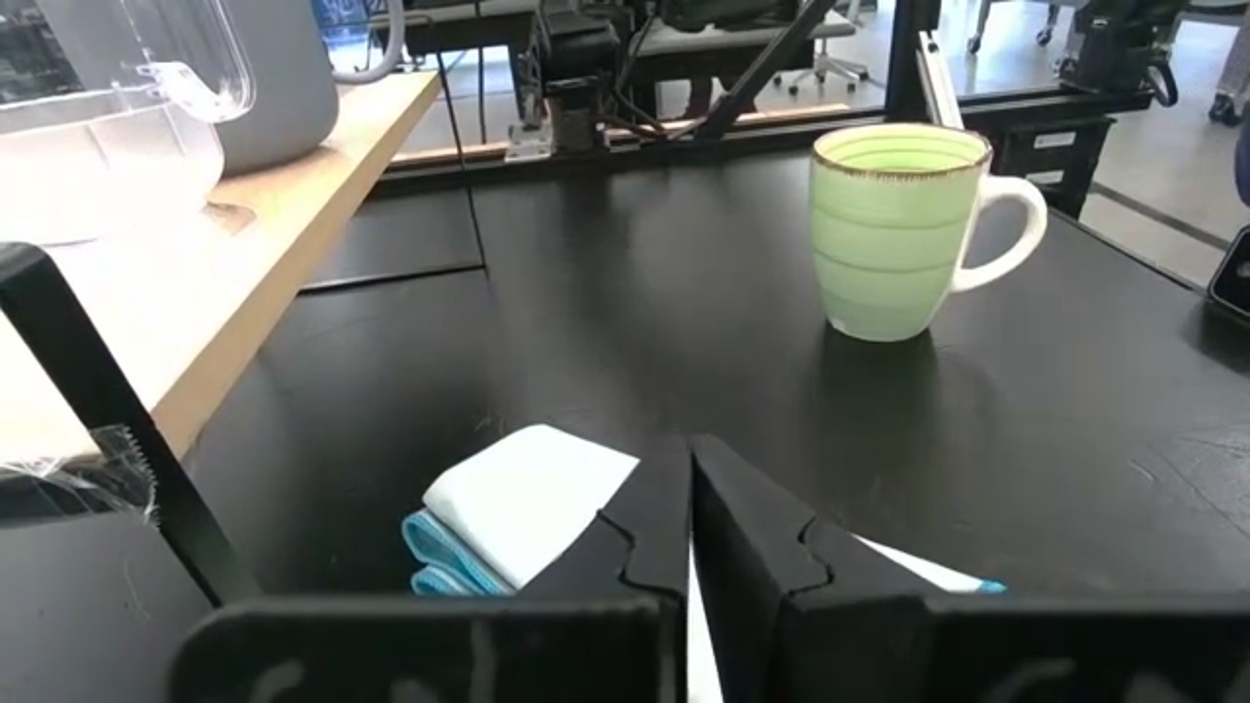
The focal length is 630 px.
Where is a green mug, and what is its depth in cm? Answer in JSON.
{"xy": [905, 186], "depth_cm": 29.9}
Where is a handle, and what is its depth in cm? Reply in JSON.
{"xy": [1000, 188], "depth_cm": 32.0}
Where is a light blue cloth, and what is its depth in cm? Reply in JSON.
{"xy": [458, 575], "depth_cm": 23.7}
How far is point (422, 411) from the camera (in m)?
0.349
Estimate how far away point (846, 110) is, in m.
0.746
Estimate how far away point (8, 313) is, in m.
0.087
